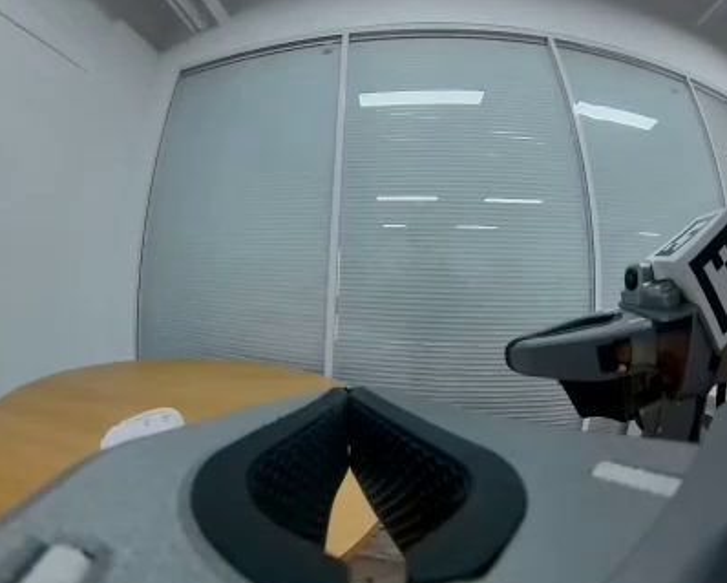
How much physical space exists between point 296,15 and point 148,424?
201.5 centimetres

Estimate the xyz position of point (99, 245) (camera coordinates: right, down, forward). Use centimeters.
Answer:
(-139.1, -20.5, 108.7)

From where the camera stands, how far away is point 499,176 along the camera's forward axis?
1.031 m

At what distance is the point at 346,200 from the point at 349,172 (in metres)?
0.126

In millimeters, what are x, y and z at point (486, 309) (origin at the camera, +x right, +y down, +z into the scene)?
(481, 77, 1042)

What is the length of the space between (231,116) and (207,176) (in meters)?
0.358

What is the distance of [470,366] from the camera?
3.434ft

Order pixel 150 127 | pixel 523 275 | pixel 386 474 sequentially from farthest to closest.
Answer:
pixel 150 127 → pixel 523 275 → pixel 386 474

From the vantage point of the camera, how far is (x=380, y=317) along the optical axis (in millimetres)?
1092

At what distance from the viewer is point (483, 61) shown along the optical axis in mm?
1026

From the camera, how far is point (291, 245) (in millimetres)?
1143

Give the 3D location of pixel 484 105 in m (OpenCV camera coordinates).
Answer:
(0.565, -0.827, 1.032)

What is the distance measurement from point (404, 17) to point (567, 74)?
0.901 meters

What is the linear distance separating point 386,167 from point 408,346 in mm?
743

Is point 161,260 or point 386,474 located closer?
point 386,474

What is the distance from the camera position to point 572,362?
6.71 inches

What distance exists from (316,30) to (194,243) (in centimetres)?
135.0

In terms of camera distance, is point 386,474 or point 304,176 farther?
point 304,176

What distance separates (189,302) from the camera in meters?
1.208

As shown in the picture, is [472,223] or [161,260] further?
[161,260]

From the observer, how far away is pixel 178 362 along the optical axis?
96.5 centimetres

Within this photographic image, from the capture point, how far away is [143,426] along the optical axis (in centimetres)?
44.0

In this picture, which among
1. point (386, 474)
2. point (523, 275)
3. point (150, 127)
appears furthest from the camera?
point (150, 127)
